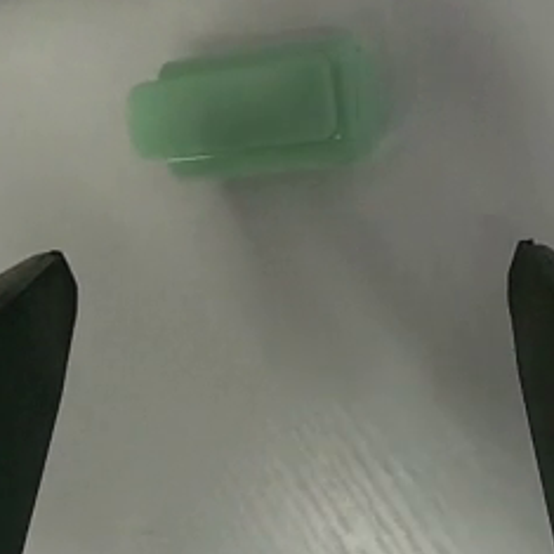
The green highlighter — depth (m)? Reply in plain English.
It's about 0.168 metres away.

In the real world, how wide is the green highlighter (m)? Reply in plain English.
Best guess: 0.022 metres.

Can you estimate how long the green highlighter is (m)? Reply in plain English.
I make the green highlighter about 0.047 metres.

